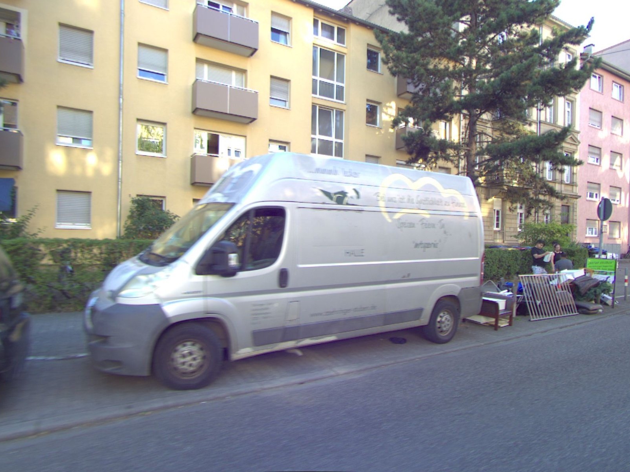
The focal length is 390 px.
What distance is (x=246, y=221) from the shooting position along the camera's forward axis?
443 cm

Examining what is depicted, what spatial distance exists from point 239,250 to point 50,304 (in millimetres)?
5331

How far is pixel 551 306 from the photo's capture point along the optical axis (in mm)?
9498

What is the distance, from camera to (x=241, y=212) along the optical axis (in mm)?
4410

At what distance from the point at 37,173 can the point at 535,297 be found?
1523cm

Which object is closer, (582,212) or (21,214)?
(21,214)

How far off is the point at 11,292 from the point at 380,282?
14.0 feet

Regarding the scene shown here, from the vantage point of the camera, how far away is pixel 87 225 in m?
13.7

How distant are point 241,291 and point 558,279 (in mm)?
9054

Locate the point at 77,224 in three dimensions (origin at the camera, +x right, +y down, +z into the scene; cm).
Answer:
(-832, -38, 1351)

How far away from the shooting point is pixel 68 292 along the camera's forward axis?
7279 millimetres

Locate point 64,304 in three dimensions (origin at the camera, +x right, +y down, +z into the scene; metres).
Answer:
(-4.85, 1.27, 7.45)

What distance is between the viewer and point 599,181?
32852 mm

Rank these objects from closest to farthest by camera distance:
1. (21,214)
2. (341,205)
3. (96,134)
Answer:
1. (341,205)
2. (21,214)
3. (96,134)

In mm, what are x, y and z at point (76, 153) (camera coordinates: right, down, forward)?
(-8356, -2774, 13485)

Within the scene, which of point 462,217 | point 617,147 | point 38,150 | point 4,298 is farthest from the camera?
point 617,147

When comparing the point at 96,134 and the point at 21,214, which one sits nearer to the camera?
the point at 21,214

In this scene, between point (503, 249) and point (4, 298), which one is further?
point (503, 249)

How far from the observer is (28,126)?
12.8 m

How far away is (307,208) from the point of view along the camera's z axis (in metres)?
4.78

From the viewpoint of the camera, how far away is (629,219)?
3499 centimetres

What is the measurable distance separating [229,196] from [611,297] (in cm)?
1206

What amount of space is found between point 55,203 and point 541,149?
59.8 ft
